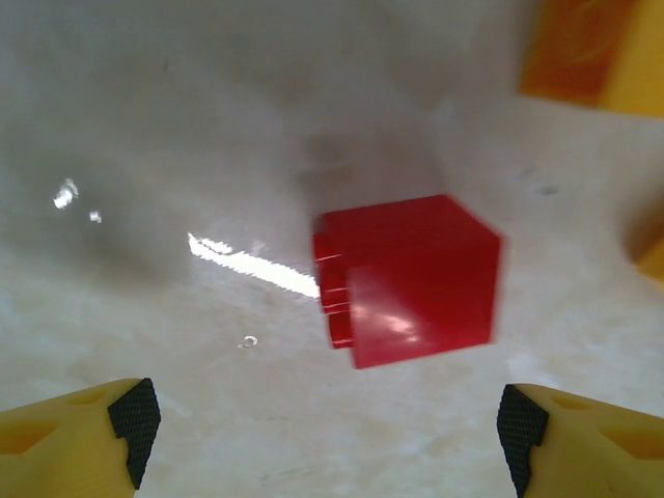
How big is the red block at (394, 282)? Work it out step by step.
Actual size ~ 4.3 cm
Edges: (320, 294), (498, 266)
Size in the image = sqrt((498 - 320)**2 + (294 - 266)**2) = 180 px
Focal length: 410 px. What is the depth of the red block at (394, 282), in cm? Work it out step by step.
Distance = focal length * actual size / size in the image = 410 * 4.3 / 180 = 9.8 cm
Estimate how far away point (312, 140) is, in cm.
10.8
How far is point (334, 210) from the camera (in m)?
0.12
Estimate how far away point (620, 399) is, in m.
0.18
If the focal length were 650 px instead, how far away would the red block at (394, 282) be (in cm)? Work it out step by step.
Distance = focal length * actual size / size in the image = 650 * 4.3 / 180 = 15.5 cm
